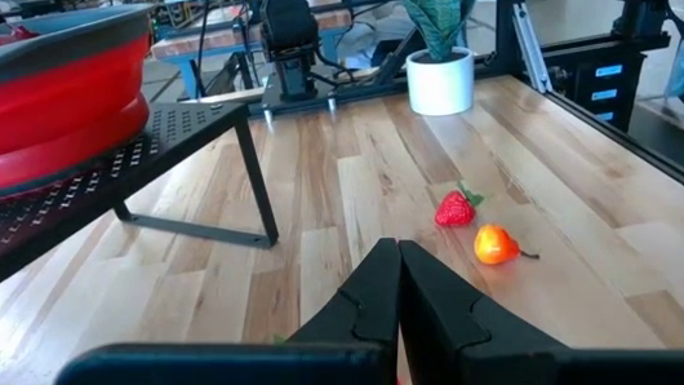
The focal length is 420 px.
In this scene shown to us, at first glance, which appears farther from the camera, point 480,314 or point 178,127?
point 178,127

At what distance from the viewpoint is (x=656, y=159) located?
42.1 centimetres

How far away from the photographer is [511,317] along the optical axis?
65mm

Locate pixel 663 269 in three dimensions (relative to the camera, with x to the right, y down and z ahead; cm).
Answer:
(23.7, 5.7, 29.4)

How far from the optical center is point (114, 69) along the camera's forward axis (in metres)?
0.245

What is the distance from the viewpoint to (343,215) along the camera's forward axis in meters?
0.427

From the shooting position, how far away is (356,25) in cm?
177.4

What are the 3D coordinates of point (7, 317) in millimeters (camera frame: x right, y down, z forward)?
(-292, 109, 374)

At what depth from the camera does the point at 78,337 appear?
1.111 feet

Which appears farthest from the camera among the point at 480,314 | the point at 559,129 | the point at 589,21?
the point at 589,21

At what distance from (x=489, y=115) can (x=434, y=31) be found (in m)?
0.139

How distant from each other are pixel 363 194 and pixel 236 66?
186.3 centimetres

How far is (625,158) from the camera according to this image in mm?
430

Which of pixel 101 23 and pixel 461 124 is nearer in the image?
pixel 101 23

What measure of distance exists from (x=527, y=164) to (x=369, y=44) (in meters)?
1.489

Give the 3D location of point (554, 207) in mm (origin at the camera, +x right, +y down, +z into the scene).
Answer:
(198, 14, 380)

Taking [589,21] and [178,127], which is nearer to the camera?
[178,127]

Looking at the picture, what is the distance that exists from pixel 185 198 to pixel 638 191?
1.596 feet

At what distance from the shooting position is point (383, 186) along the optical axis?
459 mm

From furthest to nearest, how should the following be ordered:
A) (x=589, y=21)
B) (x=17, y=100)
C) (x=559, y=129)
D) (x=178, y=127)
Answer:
1. (x=589, y=21)
2. (x=559, y=129)
3. (x=178, y=127)
4. (x=17, y=100)

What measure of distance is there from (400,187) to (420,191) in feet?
0.078

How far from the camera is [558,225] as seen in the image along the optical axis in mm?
357

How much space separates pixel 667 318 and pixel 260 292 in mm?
293
